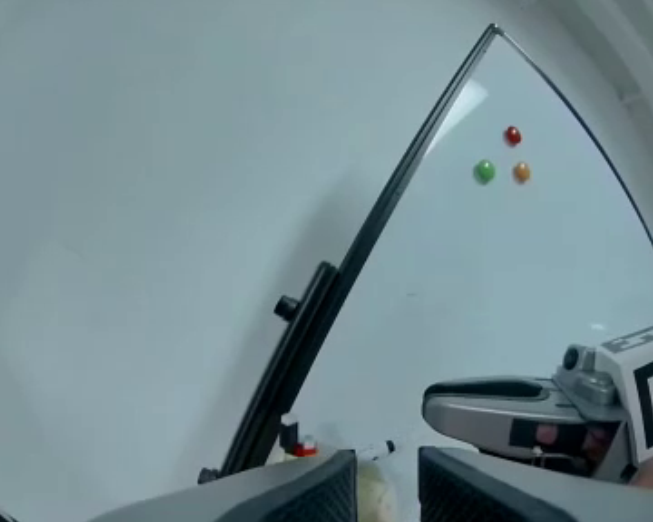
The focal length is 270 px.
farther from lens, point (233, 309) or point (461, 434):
point (233, 309)
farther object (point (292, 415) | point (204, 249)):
point (204, 249)
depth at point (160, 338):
24.6 cm
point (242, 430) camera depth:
22.8 cm
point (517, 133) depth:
35.1 cm
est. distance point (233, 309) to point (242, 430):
11.7 cm
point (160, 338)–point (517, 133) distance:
53.0 cm
